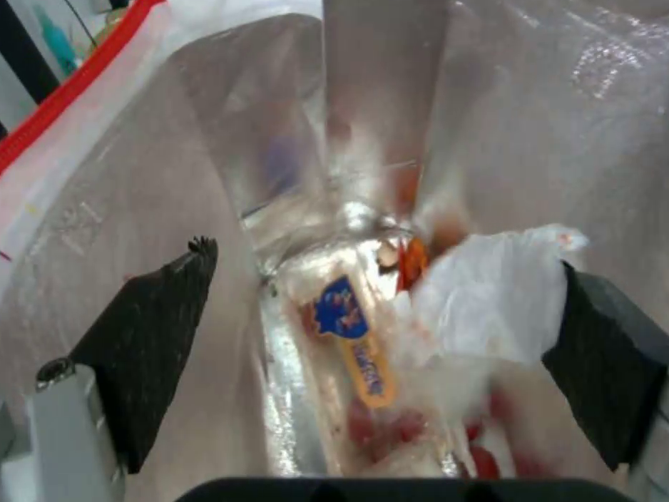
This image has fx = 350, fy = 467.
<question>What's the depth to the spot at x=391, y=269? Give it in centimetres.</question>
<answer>Approximately 43.4 cm.</answer>
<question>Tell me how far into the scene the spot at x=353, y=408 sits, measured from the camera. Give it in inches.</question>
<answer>About 13.4 in from the camera.</answer>
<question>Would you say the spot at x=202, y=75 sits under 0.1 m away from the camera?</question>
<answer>no</answer>
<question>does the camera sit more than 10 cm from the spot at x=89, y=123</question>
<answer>yes</answer>
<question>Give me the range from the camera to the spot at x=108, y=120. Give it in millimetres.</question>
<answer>That's 193 mm.</answer>
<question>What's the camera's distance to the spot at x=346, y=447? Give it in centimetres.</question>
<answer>The depth is 33.4 cm.</answer>
